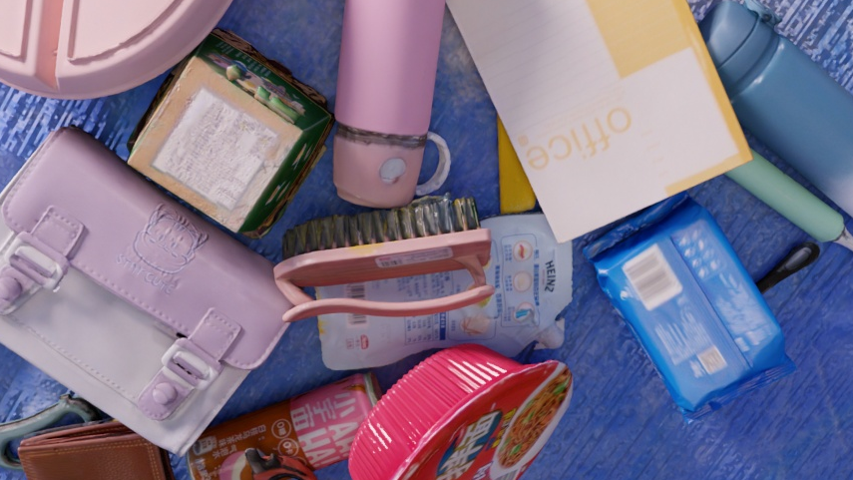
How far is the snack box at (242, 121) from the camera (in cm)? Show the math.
Opposite edges: (161, 85), (305, 179)
True span parallel to the image plane ≈ 11.2 cm
Span in the image = √((305 − 161)² + (179 − 85)²) = 172 px
Focal length ≈ 920 px
Depth = focal length × true span ÷ span in the image = 920 × 11.2 ÷ 172 = 59.9 cm
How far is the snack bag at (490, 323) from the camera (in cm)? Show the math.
Opposite edges: (315, 296), (572, 276)
True span parallel to the image plane ≈ 18.9 cm
Span in the image = √((572 − 315)² + (296 − 276)²) = 258 px
Depth = focal length × true span ÷ span in the image = 920 × 18.9 ÷ 258 = 67.4 cm
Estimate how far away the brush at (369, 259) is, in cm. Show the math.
Opposite edges: (275, 284), (490, 244)
True span parallel to the image plane ≈ 14.6 cm
Span in the image = √((490 − 275)² + (284 − 244)²) = 219 px
Depth = focal length × true span ÷ span in the image = 920 × 14.6 ÷ 219 = 61.3 cm
